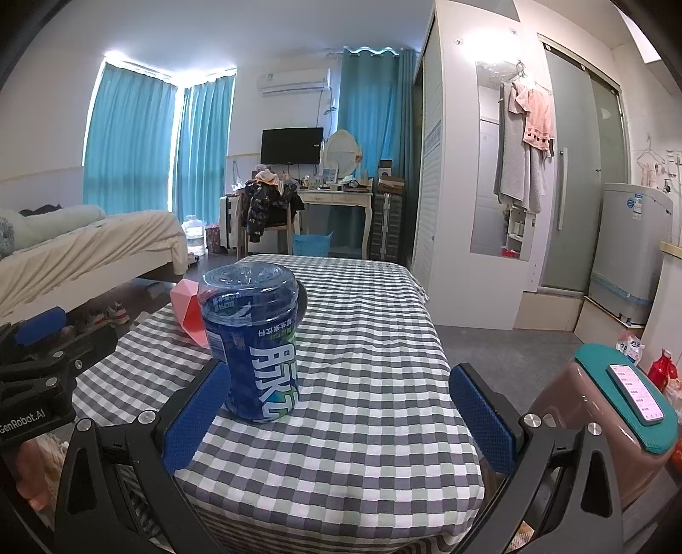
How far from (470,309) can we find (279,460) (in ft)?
4.744

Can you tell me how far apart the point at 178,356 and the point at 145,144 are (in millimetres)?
3680

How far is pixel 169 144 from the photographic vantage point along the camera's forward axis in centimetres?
272.1

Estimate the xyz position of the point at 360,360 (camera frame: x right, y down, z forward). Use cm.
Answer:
(2.0, 7.4, 26.0)

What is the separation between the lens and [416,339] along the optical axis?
30.5cm

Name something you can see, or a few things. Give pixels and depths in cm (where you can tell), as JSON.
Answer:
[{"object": "teal lid", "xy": [622, 401]}, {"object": "pink cup", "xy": [188, 311]}, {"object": "blue cup", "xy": [256, 345], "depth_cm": 15.3}]

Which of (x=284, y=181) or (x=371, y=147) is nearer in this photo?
(x=284, y=181)

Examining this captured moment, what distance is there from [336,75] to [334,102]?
376 millimetres

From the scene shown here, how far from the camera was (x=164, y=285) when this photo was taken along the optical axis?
1687 mm

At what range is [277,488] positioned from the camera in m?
0.124

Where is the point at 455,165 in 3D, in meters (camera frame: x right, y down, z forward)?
(0.573, -0.613, 1.134)

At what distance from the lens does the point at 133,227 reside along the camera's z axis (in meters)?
1.143

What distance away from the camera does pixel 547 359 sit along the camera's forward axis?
3.452 ft

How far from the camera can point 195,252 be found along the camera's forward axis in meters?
2.590

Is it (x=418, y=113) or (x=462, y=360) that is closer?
(x=462, y=360)

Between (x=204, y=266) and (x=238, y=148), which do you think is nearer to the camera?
(x=204, y=266)

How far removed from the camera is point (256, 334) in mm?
151

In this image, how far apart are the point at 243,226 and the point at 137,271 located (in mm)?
946
